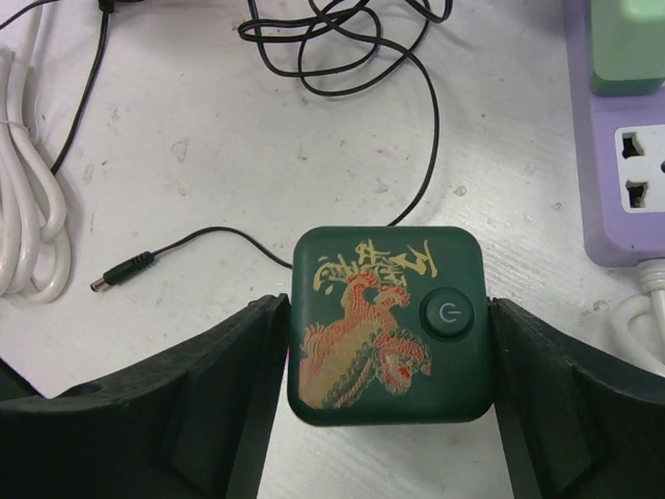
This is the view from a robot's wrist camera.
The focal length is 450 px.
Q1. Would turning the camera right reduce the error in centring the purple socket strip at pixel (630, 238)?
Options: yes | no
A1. yes

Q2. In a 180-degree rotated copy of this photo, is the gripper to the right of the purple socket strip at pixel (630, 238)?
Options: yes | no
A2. yes

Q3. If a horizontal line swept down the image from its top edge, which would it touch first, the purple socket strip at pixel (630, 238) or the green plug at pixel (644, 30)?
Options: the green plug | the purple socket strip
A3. the green plug

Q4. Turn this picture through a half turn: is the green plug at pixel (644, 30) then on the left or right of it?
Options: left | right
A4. left

